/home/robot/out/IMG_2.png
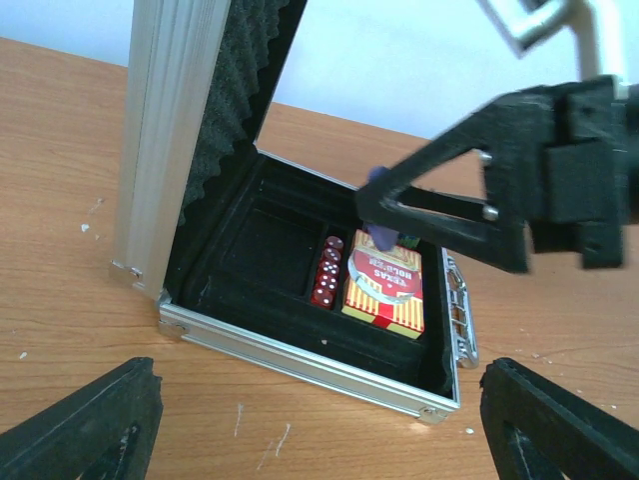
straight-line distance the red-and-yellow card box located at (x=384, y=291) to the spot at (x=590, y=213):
19 cm
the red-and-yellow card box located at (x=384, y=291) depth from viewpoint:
31 cm
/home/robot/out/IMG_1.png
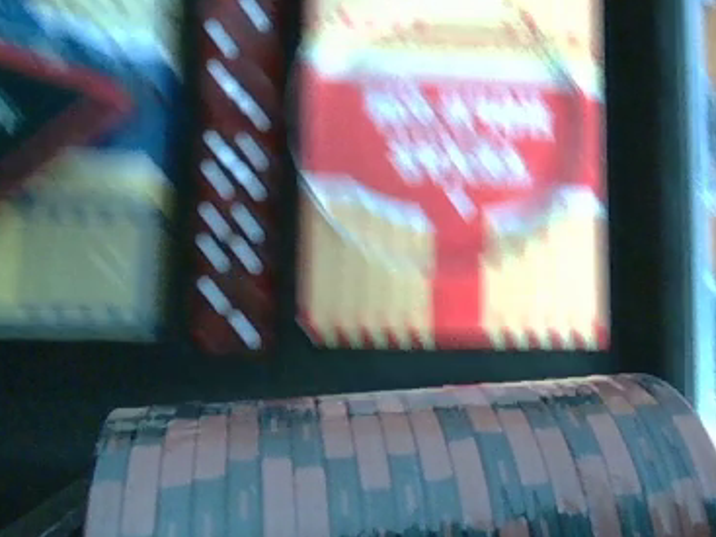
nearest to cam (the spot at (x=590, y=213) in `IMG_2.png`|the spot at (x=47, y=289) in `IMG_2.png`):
the spot at (x=590, y=213) in `IMG_2.png`
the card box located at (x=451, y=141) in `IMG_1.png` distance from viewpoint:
16 cm
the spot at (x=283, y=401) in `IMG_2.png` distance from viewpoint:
26 cm
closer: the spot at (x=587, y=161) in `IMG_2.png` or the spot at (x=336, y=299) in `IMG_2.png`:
the spot at (x=587, y=161) in `IMG_2.png`
